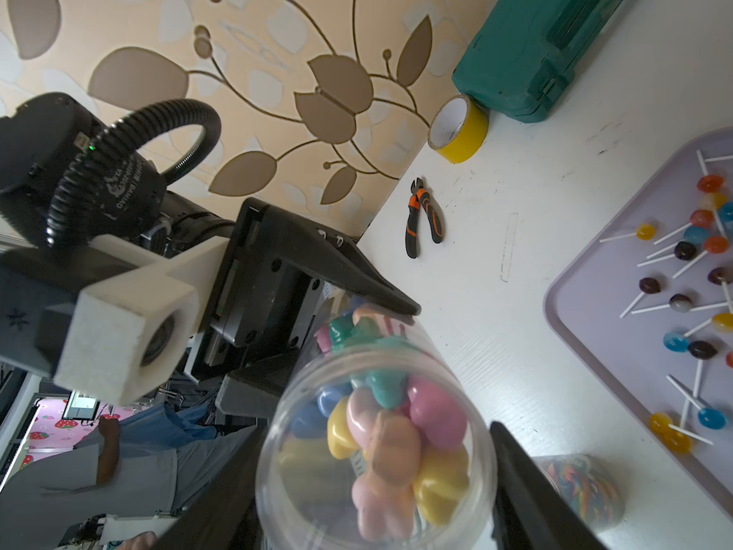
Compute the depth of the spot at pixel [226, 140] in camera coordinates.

59.8 centimetres.

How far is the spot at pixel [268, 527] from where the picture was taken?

7.7 centimetres.

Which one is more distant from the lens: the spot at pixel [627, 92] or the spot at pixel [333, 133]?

The spot at pixel [333, 133].

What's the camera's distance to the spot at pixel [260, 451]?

8.9 centimetres.

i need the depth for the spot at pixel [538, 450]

31.8 centimetres.

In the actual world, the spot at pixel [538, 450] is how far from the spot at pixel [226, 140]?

67.2 centimetres.

